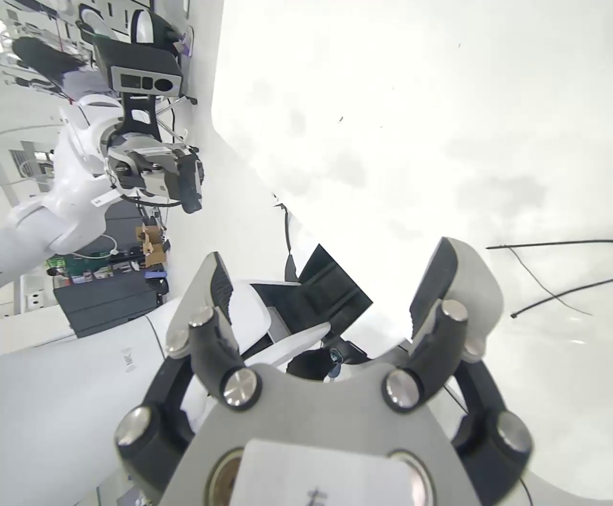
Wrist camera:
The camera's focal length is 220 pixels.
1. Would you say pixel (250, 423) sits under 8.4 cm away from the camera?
Yep.
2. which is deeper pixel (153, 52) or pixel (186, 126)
pixel (186, 126)
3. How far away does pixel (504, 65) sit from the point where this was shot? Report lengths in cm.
21.3
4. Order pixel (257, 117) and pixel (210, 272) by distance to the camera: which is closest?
pixel (210, 272)
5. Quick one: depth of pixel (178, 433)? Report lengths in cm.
6.5
